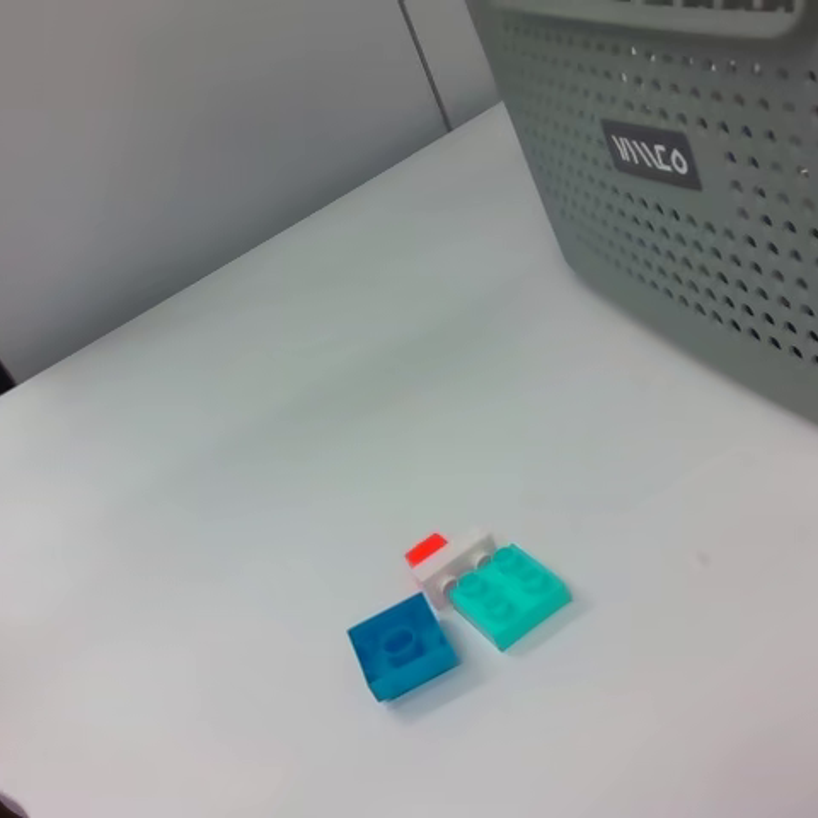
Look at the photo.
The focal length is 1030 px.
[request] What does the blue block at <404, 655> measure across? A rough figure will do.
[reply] I'd estimate 32 mm.
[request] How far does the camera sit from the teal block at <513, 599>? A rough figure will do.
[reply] 359 mm or so.
